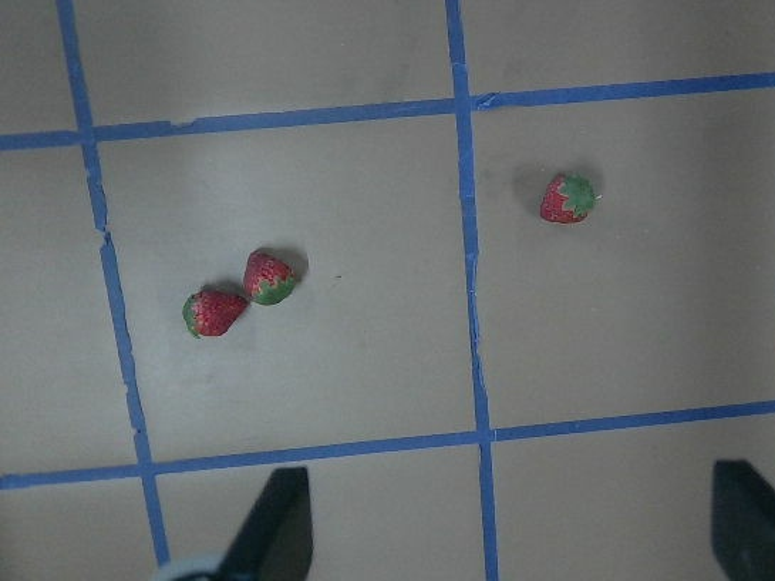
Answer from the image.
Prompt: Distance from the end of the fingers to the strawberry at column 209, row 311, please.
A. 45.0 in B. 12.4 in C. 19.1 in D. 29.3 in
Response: B

